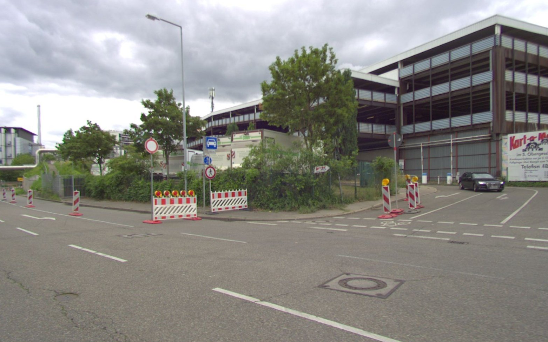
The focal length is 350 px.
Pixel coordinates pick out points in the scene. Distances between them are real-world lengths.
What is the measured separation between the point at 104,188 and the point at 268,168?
67.9 feet

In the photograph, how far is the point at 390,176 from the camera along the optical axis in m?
23.1

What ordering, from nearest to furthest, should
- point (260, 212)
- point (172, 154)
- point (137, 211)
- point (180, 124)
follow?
point (260, 212) < point (137, 211) < point (180, 124) < point (172, 154)

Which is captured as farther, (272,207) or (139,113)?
(139,113)

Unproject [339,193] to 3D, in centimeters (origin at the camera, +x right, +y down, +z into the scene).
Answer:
(336, 114, 1800)

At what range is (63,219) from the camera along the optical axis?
14558 millimetres

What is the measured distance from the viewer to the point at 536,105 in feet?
166

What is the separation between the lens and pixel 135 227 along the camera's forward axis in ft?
39.3

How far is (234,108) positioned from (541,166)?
178ft

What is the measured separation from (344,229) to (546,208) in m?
9.98

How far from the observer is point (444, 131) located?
41.4m

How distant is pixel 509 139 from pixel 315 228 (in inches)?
1243

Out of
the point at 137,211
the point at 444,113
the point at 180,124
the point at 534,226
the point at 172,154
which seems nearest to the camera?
the point at 534,226

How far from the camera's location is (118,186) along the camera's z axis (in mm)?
29677

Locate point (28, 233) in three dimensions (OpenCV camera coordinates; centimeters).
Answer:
(-732, 181, 1031)

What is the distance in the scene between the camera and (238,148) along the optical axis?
21928 mm

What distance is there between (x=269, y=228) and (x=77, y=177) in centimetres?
3162

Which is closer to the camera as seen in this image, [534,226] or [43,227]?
[534,226]

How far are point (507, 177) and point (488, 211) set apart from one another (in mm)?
25624

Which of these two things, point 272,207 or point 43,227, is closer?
point 43,227

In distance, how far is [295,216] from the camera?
1476 centimetres

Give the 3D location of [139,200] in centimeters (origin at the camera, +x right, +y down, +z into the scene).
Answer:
(-1022, 216, 2647)

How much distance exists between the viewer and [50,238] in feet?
30.1
